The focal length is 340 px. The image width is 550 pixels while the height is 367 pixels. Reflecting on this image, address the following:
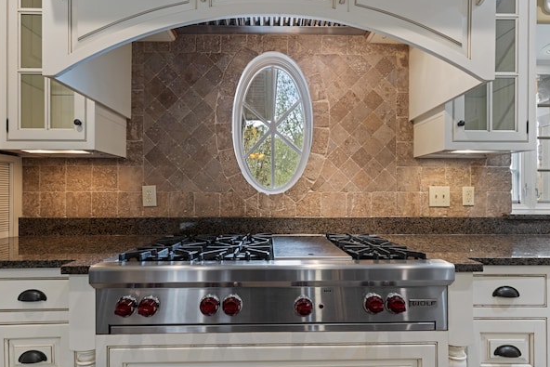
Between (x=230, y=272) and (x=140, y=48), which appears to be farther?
(x=140, y=48)

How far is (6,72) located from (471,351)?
2.32 meters

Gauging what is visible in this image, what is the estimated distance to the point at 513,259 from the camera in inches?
50.8

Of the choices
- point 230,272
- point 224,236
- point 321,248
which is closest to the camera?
point 230,272

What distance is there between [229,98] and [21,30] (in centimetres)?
103

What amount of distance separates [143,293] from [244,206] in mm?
902

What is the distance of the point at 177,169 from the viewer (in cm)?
195

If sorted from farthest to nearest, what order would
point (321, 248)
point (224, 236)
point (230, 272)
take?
point (224, 236) → point (321, 248) → point (230, 272)

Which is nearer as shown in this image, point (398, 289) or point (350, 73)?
point (398, 289)

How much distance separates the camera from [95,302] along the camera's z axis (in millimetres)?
1134

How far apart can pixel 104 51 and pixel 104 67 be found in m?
0.48

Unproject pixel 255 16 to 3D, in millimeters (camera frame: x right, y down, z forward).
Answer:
(-71, -619, 1250)

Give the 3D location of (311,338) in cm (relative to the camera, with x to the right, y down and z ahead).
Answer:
(13, 53, 115)

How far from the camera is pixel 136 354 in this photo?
1125mm

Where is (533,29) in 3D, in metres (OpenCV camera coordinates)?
(1.27, -0.76, 1.67)

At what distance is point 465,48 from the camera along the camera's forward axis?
1256mm

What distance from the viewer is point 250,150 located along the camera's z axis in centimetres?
217

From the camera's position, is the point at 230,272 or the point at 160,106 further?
the point at 160,106

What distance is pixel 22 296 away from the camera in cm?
124

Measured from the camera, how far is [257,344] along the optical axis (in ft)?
3.74

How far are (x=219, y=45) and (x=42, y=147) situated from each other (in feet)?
3.56

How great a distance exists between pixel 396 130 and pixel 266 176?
0.83 metres

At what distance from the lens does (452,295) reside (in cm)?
118
